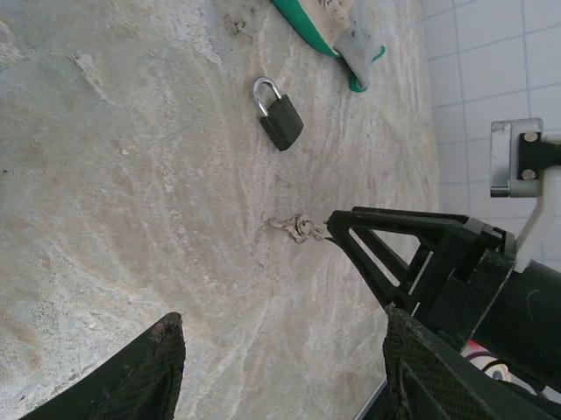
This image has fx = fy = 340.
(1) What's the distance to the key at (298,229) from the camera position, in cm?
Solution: 27.1
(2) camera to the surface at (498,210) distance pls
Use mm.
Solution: 572
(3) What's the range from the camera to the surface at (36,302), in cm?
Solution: 14.4
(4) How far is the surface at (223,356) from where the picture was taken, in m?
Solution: 0.218
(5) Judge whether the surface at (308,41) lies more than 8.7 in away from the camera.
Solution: yes
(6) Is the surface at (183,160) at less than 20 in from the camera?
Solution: yes
